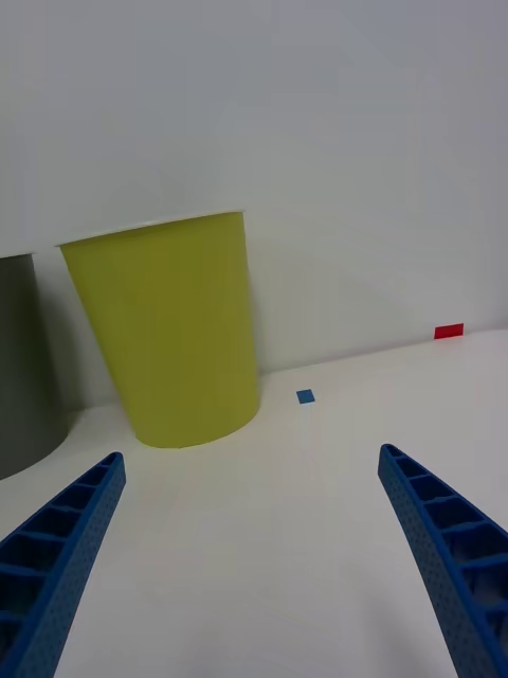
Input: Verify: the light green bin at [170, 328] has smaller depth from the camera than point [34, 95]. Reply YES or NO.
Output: YES.
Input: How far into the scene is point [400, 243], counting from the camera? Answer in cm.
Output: Approximately 58.5 cm.
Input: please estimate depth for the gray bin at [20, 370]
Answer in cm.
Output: Approximately 44.8 cm.
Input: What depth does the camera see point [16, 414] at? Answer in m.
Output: Approximately 0.448 m.
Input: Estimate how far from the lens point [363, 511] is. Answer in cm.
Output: Approximately 30.7 cm.
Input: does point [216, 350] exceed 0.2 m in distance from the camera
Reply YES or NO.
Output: YES.
